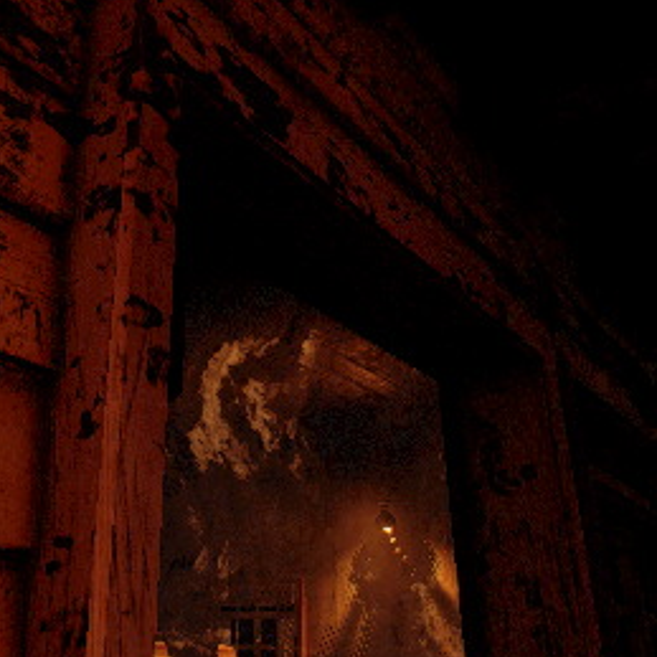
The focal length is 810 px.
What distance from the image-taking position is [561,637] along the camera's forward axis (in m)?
2.19

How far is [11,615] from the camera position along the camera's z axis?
866 millimetres

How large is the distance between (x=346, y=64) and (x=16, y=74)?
3.78 ft

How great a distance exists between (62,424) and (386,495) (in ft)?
32.2

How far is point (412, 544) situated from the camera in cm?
1018

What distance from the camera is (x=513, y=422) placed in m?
2.42

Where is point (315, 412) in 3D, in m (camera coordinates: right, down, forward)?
(-0.22, 0.90, 9.09)

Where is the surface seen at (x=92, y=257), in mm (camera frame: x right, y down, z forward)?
(-309, -93, 1010)

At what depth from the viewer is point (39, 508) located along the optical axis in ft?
3.01

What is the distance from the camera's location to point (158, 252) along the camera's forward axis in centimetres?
103

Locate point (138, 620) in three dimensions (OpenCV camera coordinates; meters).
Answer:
(-0.21, 0.31, 0.87)

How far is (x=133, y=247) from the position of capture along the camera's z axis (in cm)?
99

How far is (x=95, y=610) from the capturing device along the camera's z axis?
0.83 m

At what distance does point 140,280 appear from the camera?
0.99m
